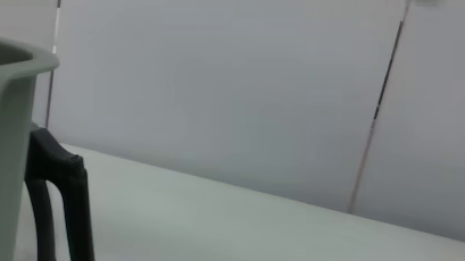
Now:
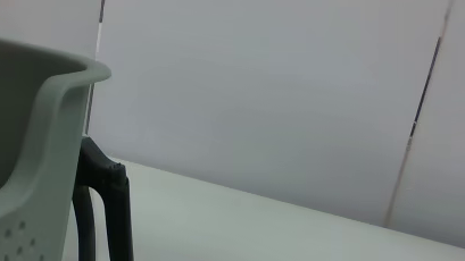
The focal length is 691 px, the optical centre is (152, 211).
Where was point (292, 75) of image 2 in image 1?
[255, 60]
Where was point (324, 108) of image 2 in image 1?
[287, 94]
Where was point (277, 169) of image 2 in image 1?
[242, 156]
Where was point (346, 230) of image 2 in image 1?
[311, 217]
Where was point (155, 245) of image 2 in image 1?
[118, 237]
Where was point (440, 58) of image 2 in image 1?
[402, 42]
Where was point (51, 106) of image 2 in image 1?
out of view
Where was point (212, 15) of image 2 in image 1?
out of view
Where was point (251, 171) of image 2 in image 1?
[216, 159]
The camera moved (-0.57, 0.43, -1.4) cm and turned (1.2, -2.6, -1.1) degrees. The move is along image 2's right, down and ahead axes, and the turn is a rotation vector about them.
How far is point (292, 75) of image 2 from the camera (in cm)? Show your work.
In image 1: (255, 60)
Lens distortion: small
Without the rotation = (255, 60) rotated by (-1.2, 2.6, 1.1) degrees = (290, 76)
Parallax in x = 290 − 292 = -2 px, too small to triangulate
Estimated depth ≈ 81.8 cm
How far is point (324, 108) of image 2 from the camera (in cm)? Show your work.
In image 1: (287, 94)
Lens distortion: small
Without the rotation = (287, 94) rotated by (-1.2, 2.6, 1.1) degrees = (321, 111)
Parallax in x = 321 − 324 = -3 px, too small to triangulate
Estimated depth ≈ 81.7 cm
